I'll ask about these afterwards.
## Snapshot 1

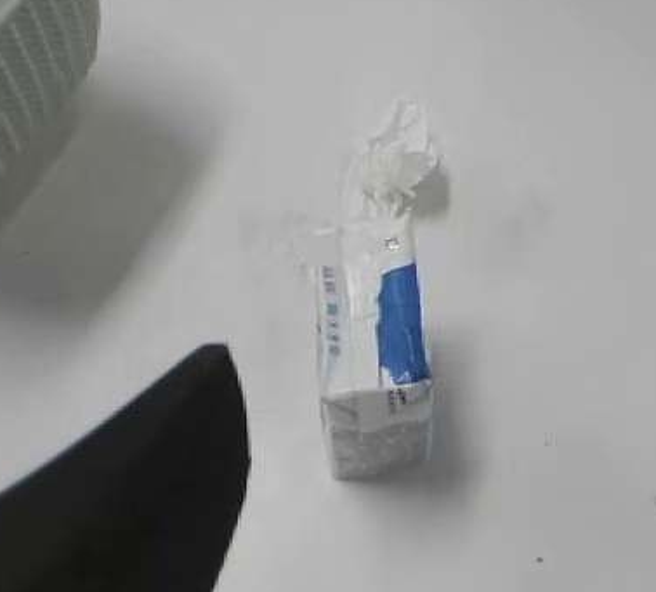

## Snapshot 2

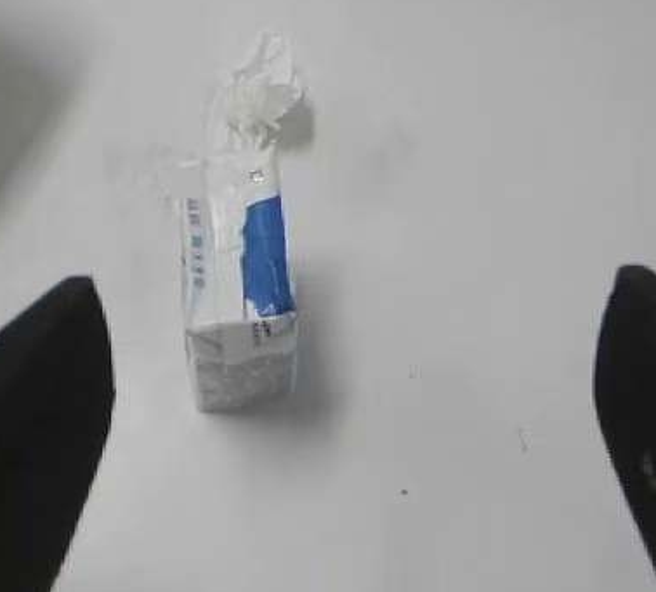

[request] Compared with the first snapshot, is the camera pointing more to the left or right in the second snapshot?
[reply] right
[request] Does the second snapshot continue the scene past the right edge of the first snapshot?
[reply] yes
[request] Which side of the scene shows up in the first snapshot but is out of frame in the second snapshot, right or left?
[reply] left
